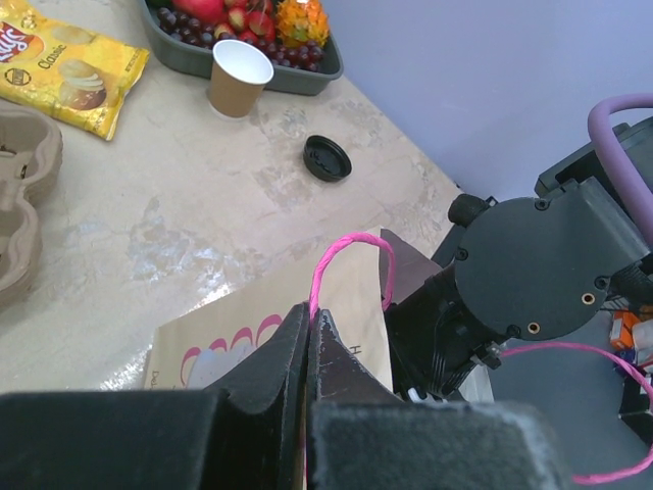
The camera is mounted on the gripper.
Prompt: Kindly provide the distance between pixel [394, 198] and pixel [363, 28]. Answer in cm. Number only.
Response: 39.2

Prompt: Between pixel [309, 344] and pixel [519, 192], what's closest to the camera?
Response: pixel [309, 344]

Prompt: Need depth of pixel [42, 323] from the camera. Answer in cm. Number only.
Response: 38.0

